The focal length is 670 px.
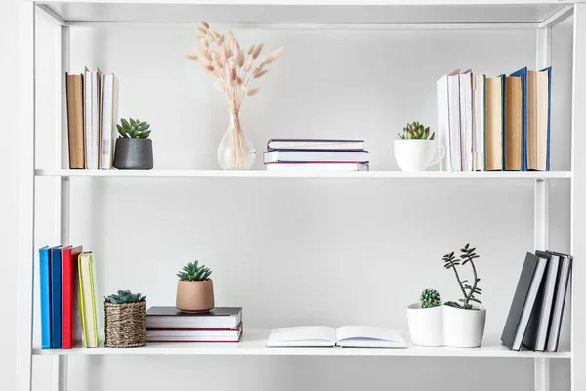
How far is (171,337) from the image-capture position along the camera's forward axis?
1654 millimetres

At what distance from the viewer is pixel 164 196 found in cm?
192

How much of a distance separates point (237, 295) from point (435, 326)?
0.58 metres

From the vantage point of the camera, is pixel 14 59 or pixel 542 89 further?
pixel 14 59

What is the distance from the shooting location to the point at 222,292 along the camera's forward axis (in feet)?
6.28

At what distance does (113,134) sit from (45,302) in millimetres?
432

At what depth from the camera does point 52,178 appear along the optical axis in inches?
76.4

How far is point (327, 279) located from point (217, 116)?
22.1 inches

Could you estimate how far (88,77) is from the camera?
1604 mm

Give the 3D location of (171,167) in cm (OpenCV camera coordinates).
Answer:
(-35, -8, 192)

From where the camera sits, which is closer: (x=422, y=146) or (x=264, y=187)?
(x=422, y=146)

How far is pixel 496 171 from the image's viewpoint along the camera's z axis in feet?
5.21

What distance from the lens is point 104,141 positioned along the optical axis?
1.61 meters

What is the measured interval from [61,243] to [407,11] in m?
1.14

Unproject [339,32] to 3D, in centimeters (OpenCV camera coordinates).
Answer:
(13, -47, 192)

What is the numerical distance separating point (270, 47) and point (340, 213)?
52 cm

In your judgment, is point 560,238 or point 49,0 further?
point 560,238

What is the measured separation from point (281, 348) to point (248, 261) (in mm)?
365

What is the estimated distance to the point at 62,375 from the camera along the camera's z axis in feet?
6.22

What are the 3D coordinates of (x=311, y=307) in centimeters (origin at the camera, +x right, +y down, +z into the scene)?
(5, 32, 191)

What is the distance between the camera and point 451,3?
1.57 metres
